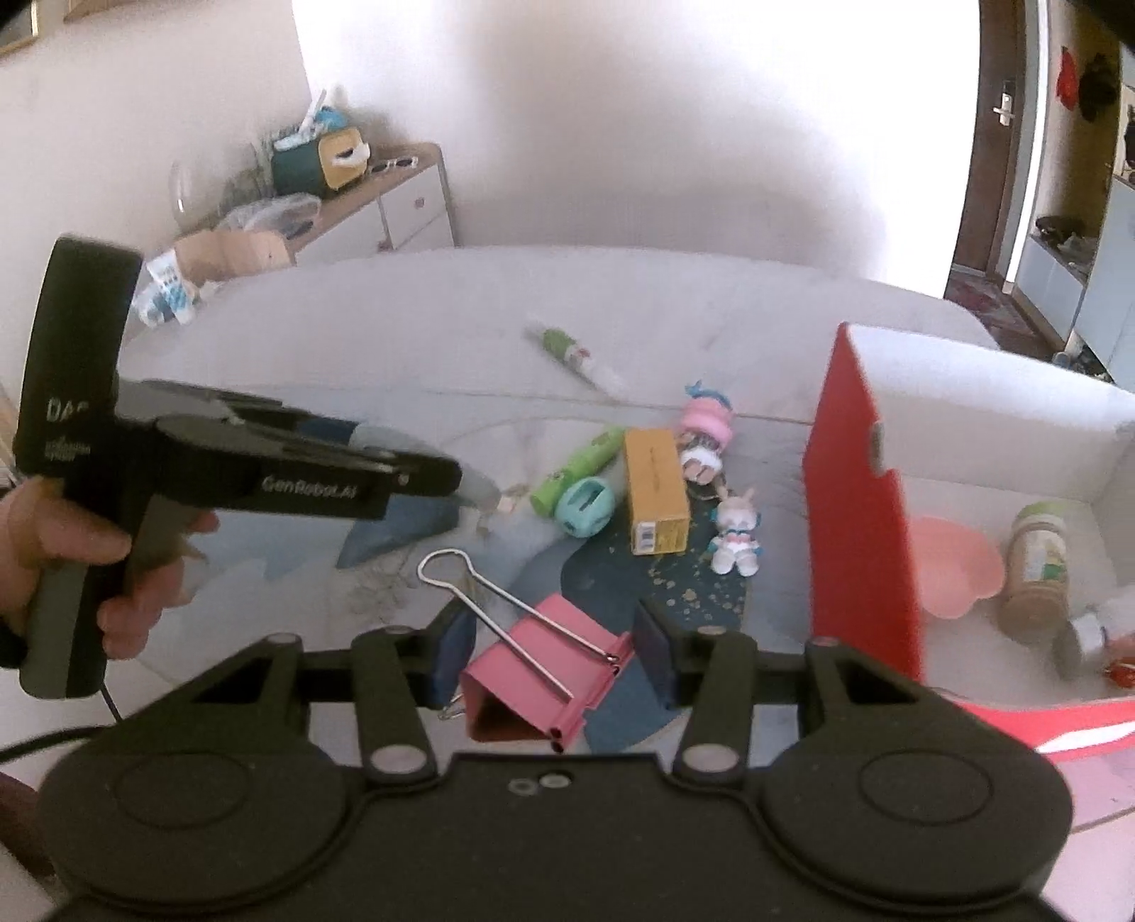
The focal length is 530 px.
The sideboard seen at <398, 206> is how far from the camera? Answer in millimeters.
about 948 mm

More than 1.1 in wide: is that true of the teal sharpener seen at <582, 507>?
yes

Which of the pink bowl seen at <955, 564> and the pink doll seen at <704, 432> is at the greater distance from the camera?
the pink doll

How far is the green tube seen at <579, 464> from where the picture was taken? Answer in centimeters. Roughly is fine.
about 32 cm

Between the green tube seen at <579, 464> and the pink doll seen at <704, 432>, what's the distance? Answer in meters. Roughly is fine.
about 0.08 m

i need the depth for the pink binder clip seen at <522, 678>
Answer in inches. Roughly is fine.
about 5 in

